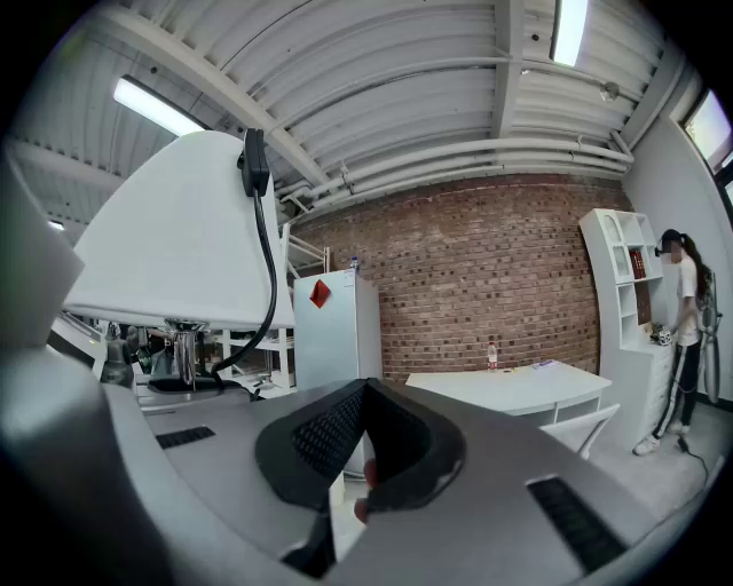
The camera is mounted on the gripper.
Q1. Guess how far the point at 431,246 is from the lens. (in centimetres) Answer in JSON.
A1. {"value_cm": 148.2}

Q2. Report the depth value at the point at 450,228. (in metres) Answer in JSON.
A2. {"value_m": 1.436}

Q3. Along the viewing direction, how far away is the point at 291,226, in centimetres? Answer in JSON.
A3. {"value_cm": 219.0}

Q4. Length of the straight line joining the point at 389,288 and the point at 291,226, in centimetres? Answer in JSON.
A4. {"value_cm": 165.6}

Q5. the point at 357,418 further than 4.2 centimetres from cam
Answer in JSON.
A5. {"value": true}

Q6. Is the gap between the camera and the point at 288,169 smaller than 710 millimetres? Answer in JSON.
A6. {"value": false}

